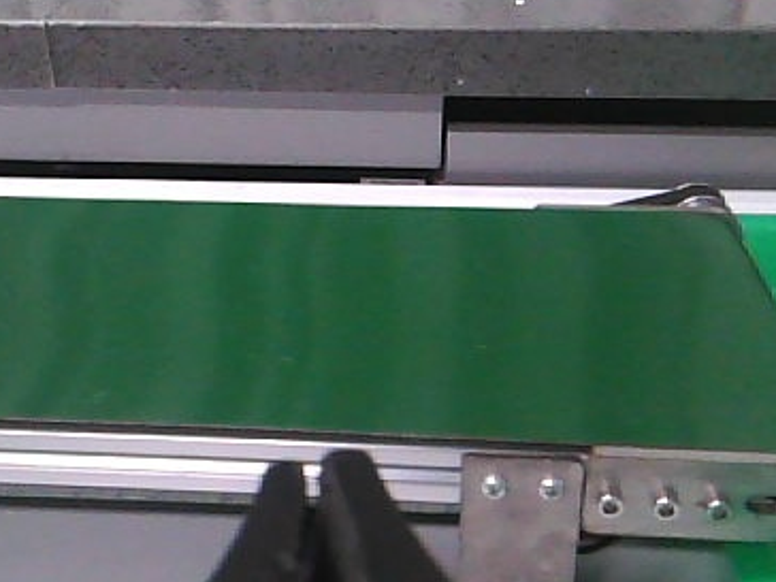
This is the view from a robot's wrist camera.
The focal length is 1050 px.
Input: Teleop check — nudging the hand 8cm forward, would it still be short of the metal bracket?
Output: yes
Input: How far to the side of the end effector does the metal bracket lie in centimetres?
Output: right 5.6cm
